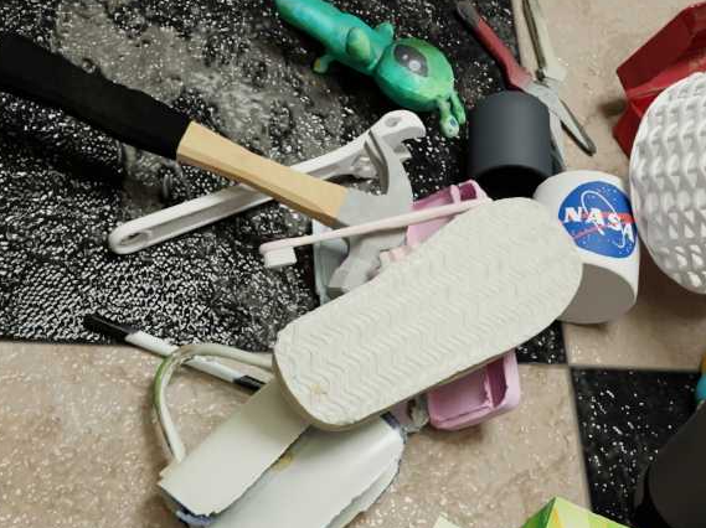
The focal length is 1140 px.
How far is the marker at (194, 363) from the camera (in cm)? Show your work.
Edge pixels: (84, 318), (261, 387)
Real span across the view: about 14.0 cm
Apparent span = sqrt((261 - 84)^2 + (387 - 318)^2) = 190 px
Depth = focal length * real span / apparent span = 1140 * 14.0 / 190 = 84.0 cm
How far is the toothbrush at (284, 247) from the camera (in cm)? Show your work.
Edge pixels: (262, 258), (485, 197)
Real span across the view: about 16.9 cm
Apparent span = sqrt((485 - 262)^2 + (258 - 197)^2) = 231 px
Depth = focal length * real span / apparent span = 1140 * 16.9 / 231 = 83.4 cm
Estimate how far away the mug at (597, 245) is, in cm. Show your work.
Edge pixels: (575, 170), (608, 322)
Real span across the view: about 12.6 cm
Apparent span = sqrt((608 - 575)^2 + (322 - 170)^2) = 156 px
Depth = focal length * real span / apparent span = 1140 * 12.6 / 156 = 92.1 cm
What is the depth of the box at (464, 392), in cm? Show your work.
Edge pixels: (418, 199), (510, 412)
Real span across the view: about 18.1 cm
Apparent span = sqrt((510 - 418)^2 + (412 - 199)^2) = 232 px
Depth = focal length * real span / apparent span = 1140 * 18.1 / 232 = 88.9 cm
